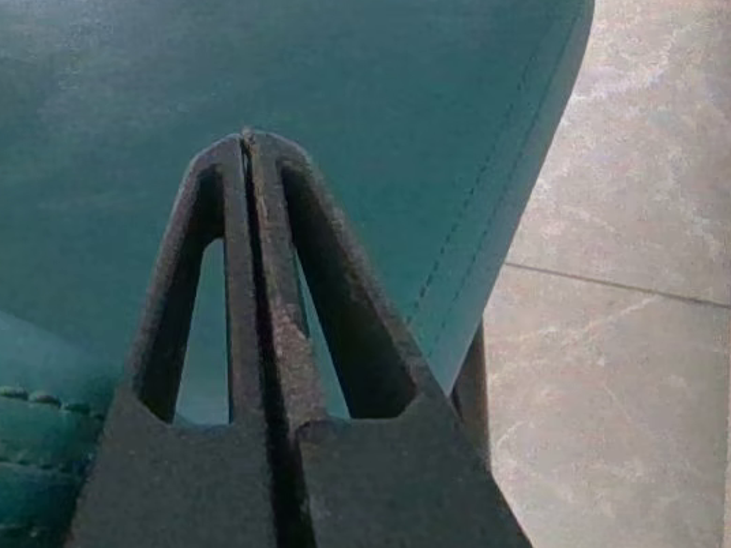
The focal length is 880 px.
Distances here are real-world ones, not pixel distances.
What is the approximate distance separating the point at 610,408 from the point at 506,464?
0.381 feet

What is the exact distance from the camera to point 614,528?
0.828 metres

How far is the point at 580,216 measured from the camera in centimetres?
106.0

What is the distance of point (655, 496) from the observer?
846 millimetres

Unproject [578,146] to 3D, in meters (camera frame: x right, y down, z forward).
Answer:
(0.251, -0.157, 1.132)

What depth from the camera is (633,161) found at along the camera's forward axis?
1115 mm

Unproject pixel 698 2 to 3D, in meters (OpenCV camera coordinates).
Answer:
(0.454, -0.381, 1.312)

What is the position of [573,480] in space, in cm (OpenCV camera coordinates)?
(17.8, 18.2, 85.8)

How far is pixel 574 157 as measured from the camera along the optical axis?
1122mm

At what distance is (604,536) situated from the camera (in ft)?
2.706

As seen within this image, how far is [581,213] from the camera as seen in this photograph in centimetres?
106.3

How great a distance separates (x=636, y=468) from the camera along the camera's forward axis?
0.863 metres

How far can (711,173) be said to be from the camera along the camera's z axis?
1095 millimetres
